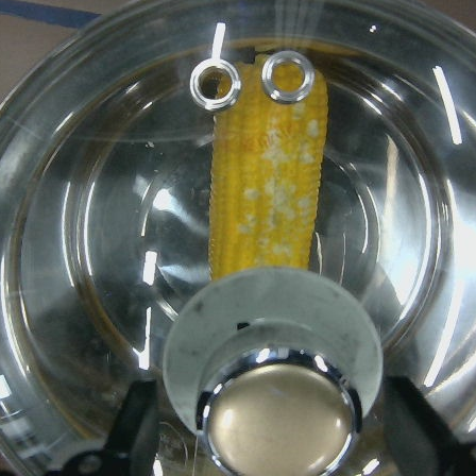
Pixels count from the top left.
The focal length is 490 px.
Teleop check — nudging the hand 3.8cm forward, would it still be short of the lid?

Yes.

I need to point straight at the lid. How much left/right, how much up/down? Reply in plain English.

That's 7.1cm to the right and 9.1cm up.

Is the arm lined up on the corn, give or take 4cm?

No.

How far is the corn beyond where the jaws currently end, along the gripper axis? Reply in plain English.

6.1cm forward.

